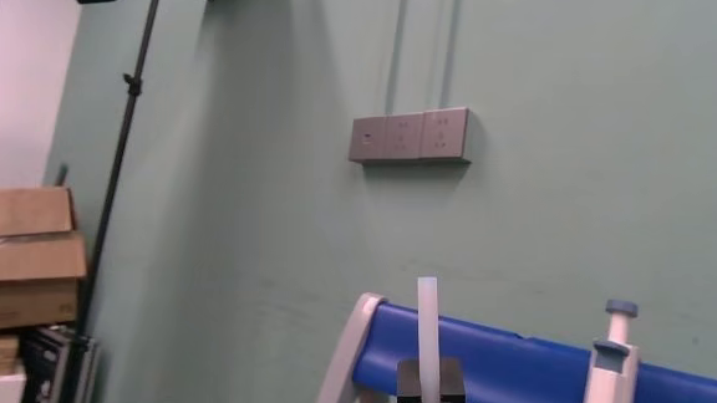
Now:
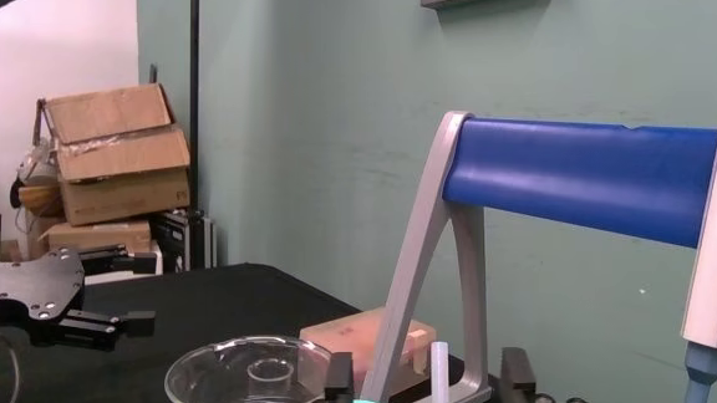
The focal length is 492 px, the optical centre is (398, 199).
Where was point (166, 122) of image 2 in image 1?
[66, 228]
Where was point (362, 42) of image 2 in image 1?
[289, 182]
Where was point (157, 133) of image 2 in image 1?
[53, 239]
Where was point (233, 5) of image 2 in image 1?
[164, 124]
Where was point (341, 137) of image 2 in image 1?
[256, 270]
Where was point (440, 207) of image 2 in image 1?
[349, 387]
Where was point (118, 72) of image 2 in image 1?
[20, 168]
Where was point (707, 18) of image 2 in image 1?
[590, 212]
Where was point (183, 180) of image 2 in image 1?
[72, 293]
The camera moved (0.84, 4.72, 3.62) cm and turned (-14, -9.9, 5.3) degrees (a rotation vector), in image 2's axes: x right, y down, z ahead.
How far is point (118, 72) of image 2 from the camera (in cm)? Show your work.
Same point in image 1: (20, 168)
Lens distortion: small
With the camera's turn undone = (20, 168) rotated by (14, 9.9, -5.3) degrees = (124, 83)
Parallax in y = 83 - 72 = 11 px
Pixels from centre = 83 - 199 = -116 px
Depth = (focal length × move down - pixels from centre × move ahead) / parallax = (492 × 4.72 - (-116) × 3.62) / 11 = (2322.24 - (-419.92)) / 11 = 2742.16 / 11 = 249.3 cm
